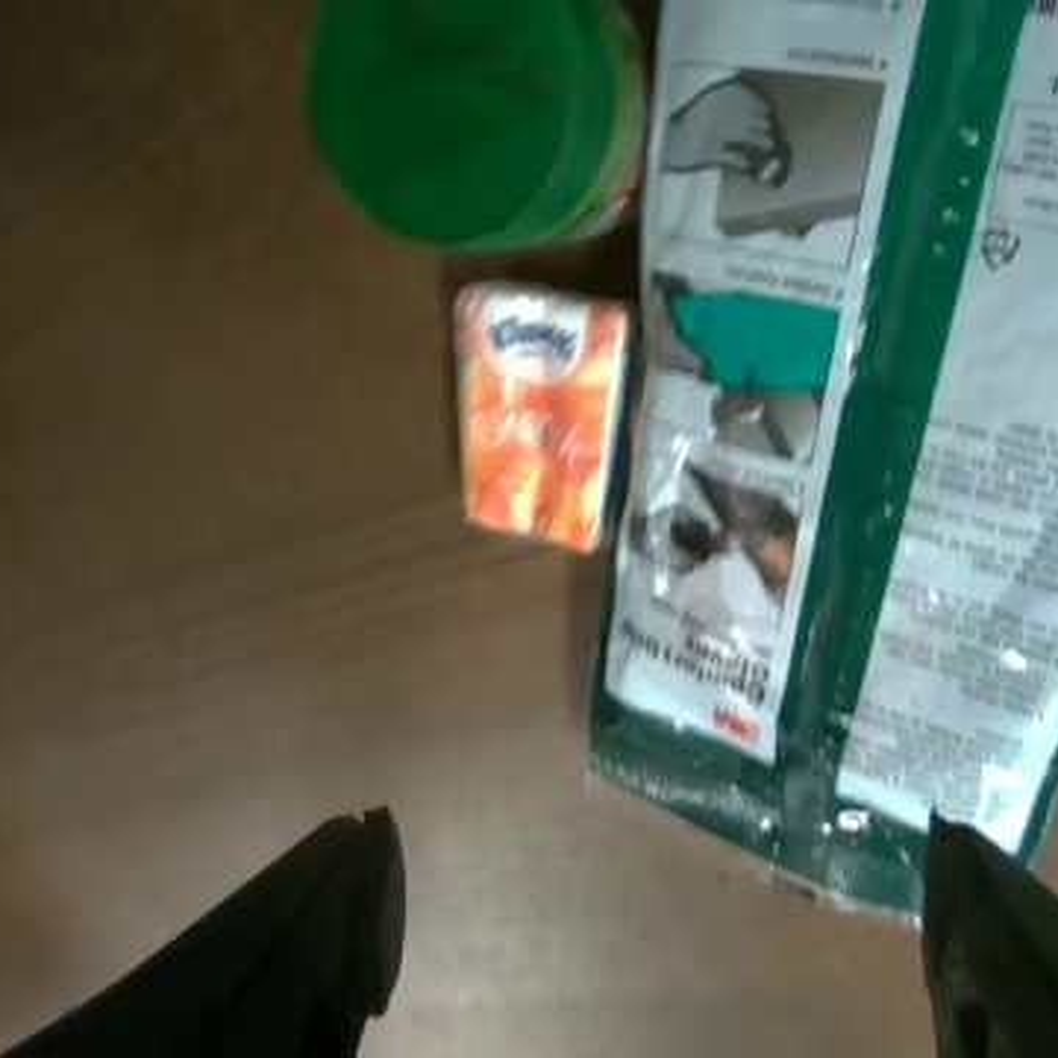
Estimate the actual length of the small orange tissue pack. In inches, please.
3.0 in.
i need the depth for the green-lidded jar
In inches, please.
7.8 in.
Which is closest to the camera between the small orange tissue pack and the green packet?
The green packet.
